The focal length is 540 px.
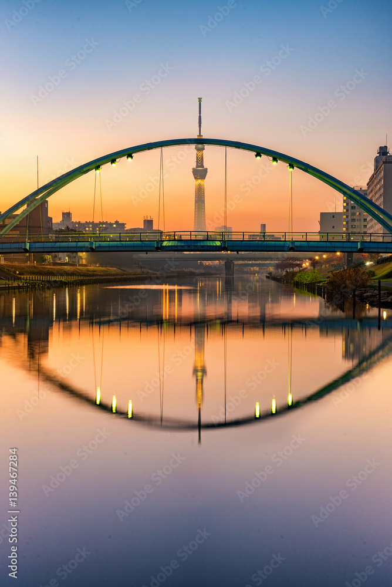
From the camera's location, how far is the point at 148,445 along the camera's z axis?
16.7 metres

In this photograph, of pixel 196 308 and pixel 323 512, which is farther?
pixel 196 308

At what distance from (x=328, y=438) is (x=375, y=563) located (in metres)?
7.37

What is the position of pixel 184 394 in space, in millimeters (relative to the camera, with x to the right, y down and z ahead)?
(-505, 4468, 23672)

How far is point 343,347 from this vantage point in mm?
37531

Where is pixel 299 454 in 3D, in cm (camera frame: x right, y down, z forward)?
(303, 471, 1570)

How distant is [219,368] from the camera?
29938 mm

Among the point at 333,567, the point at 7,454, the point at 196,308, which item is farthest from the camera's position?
the point at 196,308

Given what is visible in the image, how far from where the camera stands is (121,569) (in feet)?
32.2

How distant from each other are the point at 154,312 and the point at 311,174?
976 inches

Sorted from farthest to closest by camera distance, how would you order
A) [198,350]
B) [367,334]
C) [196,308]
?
[196,308] → [367,334] → [198,350]

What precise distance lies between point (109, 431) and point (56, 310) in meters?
47.6

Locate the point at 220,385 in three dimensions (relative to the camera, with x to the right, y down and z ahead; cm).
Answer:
(116, 442, 2562)

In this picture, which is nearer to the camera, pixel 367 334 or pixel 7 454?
pixel 7 454

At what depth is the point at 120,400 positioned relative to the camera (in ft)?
73.8

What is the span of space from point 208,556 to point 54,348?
27811mm

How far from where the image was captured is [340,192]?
199 ft

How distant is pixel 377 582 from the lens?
946cm

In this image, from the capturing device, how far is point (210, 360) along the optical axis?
32.7 metres

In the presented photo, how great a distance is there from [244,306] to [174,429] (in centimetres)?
5913

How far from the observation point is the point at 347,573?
9.73 m

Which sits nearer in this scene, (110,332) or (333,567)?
(333,567)

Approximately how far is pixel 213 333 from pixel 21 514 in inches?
1376
